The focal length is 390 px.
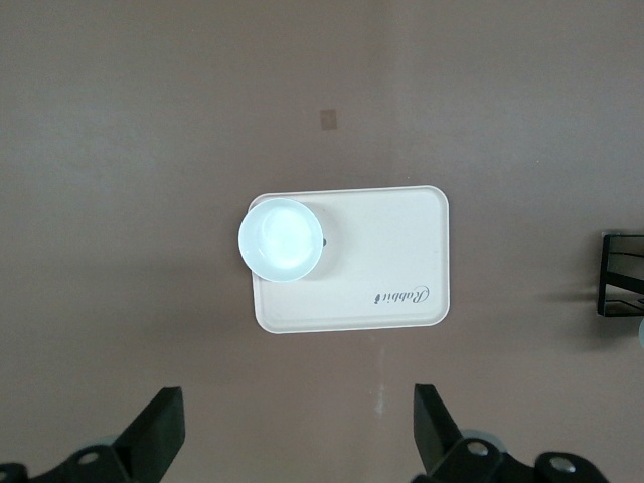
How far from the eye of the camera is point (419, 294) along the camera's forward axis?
61.7 centimetres

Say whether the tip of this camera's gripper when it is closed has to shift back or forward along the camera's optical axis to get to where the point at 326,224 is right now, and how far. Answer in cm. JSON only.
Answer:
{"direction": "forward", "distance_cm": 43.8}

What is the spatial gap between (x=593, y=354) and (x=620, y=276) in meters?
0.144

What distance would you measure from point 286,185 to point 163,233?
20.6 centimetres

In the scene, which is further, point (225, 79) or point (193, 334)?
point (193, 334)

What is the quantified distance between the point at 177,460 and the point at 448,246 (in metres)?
0.574

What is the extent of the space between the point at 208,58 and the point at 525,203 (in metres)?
0.526

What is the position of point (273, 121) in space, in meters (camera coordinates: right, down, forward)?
(-0.078, -0.186, 0.583)

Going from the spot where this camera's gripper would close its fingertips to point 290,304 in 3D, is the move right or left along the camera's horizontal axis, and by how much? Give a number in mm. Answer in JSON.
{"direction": "left", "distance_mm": 45}

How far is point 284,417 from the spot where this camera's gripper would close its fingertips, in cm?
53.4

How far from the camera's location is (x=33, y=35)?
0.565 metres

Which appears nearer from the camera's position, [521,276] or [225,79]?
[225,79]

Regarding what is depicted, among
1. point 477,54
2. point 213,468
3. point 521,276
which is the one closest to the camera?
point 477,54

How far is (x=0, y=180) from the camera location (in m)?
0.593

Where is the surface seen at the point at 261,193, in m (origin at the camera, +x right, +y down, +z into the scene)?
(-0.098, -0.080, 0.597)

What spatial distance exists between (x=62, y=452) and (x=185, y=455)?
0.678 feet

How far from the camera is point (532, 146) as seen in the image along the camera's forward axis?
58.9 cm

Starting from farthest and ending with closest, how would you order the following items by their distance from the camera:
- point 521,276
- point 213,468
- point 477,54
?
point 213,468 → point 521,276 → point 477,54

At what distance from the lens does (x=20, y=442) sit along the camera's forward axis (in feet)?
2.132

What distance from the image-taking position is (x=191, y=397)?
64.1 centimetres

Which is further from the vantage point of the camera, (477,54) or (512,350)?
(512,350)

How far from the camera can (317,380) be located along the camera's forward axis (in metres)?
0.638

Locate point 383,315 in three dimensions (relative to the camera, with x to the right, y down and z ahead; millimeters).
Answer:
(93, 111, 621)

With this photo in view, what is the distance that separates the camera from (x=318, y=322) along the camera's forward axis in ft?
2.046

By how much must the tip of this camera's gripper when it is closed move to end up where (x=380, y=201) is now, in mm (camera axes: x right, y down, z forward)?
(96, -130, 434)

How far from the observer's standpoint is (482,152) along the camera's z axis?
59.0 centimetres
